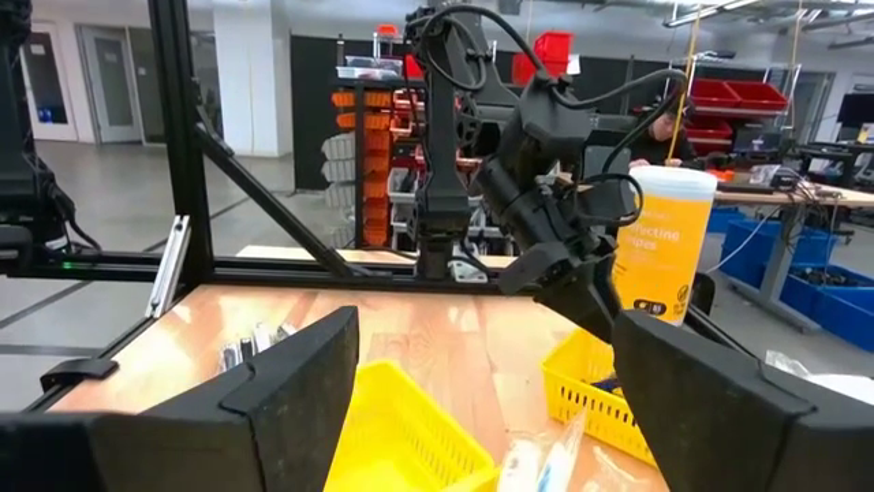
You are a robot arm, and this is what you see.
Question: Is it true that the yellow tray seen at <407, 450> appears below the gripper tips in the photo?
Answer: Yes.

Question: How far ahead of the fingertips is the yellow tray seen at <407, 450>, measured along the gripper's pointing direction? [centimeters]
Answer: Around 19.1 centimeters to go.

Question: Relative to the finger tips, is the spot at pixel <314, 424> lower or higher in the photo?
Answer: The spot at pixel <314, 424> is lower in the photo.

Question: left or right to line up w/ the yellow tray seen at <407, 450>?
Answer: I'd say left.

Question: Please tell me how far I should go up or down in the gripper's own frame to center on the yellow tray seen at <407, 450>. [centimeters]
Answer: It's 23.2 centimeters down in the gripper's frame.

